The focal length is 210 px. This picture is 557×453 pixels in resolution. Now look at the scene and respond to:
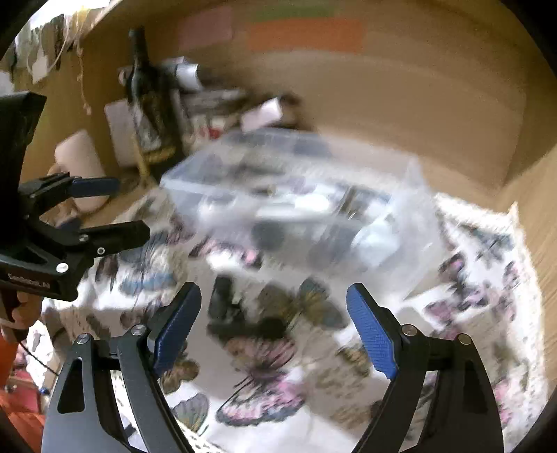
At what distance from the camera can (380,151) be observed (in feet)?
0.766

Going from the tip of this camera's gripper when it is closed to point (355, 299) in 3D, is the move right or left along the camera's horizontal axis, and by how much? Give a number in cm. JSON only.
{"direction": "right", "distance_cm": 4.2}

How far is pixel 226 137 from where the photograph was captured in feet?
0.901

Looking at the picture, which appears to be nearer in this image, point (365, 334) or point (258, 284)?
point (365, 334)

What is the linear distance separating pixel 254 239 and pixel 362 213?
144mm

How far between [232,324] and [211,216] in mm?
102

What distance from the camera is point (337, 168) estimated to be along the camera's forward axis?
30.7 centimetres

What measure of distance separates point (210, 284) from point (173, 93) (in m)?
0.300

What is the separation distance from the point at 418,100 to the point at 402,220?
0.677 ft

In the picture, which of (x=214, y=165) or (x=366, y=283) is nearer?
(x=366, y=283)

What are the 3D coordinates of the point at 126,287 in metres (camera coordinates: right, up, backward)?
(-0.159, -0.061, -0.188)

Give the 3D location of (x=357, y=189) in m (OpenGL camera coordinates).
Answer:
(0.122, 0.061, -0.292)

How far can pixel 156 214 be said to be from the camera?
0.272 m

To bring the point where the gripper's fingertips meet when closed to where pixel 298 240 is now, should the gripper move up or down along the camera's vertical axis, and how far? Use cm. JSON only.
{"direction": "up", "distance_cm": 2.9}

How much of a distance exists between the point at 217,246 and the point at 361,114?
30.9cm

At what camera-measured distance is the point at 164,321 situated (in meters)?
0.074

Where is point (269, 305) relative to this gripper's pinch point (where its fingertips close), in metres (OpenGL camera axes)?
(-0.004, -0.026, -0.047)

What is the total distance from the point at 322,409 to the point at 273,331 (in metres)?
0.076

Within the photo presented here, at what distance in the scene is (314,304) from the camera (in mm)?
174

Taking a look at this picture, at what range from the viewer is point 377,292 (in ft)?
0.577

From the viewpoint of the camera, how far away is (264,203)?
0.160 meters

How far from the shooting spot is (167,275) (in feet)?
0.657

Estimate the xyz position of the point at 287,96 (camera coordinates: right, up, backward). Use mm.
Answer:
(25, 238, -325)

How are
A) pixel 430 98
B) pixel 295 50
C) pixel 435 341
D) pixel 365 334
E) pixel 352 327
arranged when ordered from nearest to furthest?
pixel 435 341
pixel 365 334
pixel 352 327
pixel 430 98
pixel 295 50

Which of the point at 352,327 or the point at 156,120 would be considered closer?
the point at 352,327

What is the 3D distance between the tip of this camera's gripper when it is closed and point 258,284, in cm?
6.5

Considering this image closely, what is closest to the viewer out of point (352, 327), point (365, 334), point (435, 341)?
point (435, 341)
